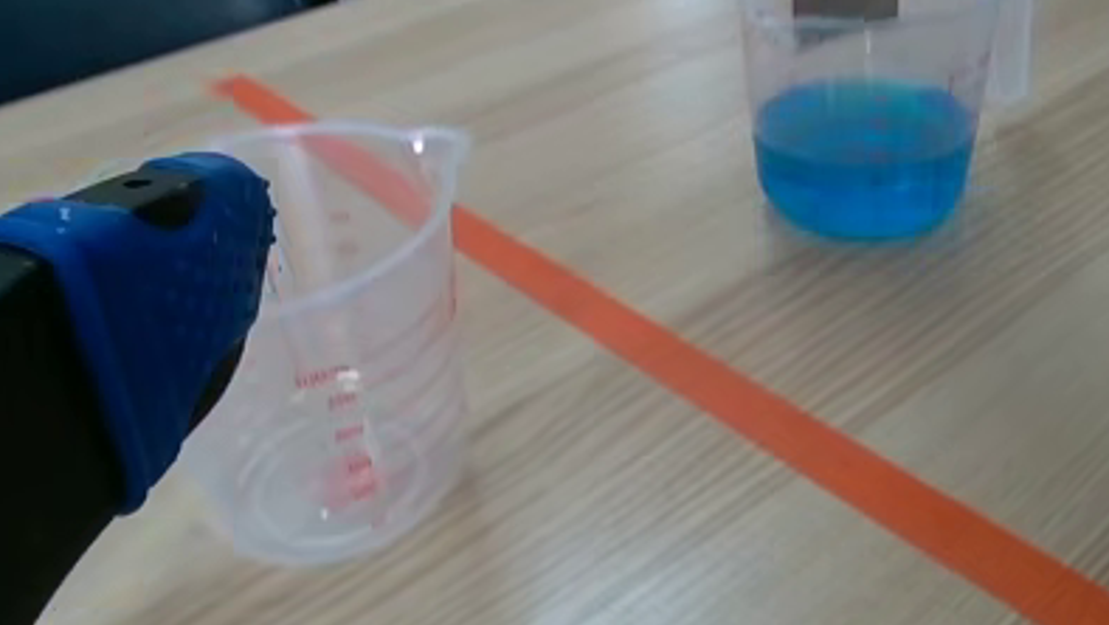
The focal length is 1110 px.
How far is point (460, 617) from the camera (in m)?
0.26
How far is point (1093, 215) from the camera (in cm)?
39.7
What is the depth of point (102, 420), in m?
0.09
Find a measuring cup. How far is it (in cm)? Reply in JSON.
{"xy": [327, 449], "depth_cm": 25.0}
